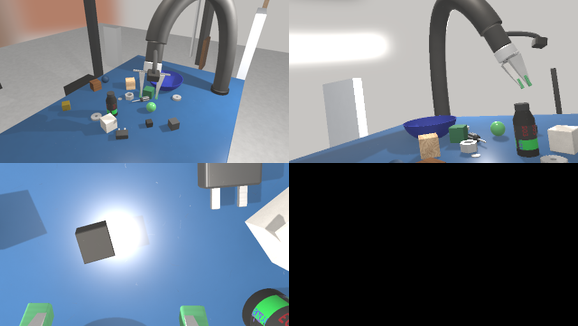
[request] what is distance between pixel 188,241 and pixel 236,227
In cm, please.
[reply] ~4.2 cm
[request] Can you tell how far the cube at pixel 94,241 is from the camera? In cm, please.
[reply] ~22.0 cm
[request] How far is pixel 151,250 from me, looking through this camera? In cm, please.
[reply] ~25.3 cm
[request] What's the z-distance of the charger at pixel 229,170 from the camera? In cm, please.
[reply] ~22.7 cm
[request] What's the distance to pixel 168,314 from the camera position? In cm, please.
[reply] ~27.0 cm
